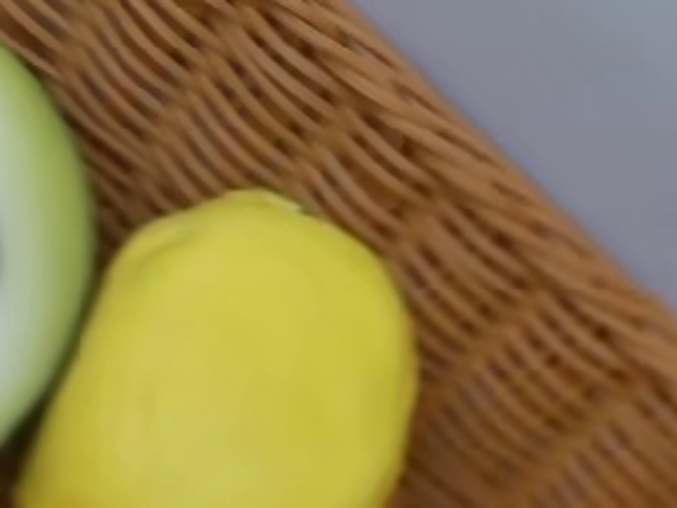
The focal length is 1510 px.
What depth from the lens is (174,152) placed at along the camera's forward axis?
28.7 centimetres

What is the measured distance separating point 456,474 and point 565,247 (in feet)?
0.18

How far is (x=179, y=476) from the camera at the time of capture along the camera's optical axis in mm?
228

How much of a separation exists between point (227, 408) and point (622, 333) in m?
0.08

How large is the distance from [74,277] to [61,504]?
0.125 feet

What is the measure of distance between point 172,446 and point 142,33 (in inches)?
3.46

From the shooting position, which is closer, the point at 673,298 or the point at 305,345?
the point at 305,345

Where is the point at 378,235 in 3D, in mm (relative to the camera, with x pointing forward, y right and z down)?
(281, 7, -3)

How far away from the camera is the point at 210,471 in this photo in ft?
0.75

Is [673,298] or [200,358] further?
[673,298]

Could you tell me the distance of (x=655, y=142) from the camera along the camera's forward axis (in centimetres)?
28.4

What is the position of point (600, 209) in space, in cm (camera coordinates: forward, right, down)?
(29.0, 4.8, -0.8)

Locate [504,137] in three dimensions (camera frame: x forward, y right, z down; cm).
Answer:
(29.0, 3.1, -2.2)

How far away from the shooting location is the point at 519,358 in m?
0.28

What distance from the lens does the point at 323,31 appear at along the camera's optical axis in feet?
0.88

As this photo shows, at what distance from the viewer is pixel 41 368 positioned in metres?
0.24

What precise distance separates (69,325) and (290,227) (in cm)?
4.0

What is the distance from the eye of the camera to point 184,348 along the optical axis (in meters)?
0.23

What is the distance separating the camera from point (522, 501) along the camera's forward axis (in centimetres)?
29.7

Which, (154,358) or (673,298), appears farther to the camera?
(673,298)

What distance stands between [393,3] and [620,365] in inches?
3.06
